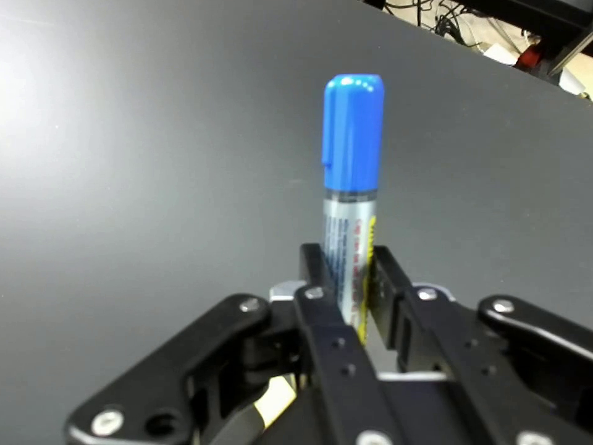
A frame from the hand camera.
How far away does the surface at x=80, y=76 sit from the point where this was shot (m)?
0.336

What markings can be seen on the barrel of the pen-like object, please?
Its silver barrel has printed text in dark and red lettering, along with a yellow area.

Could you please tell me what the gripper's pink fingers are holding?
The fingers are black, not pink; they're at a marker.

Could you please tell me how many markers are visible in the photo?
There is one marker in the photo.

Compute the depth of the marker at x=351, y=199 in camera coordinates. (Unit: m)
0.149

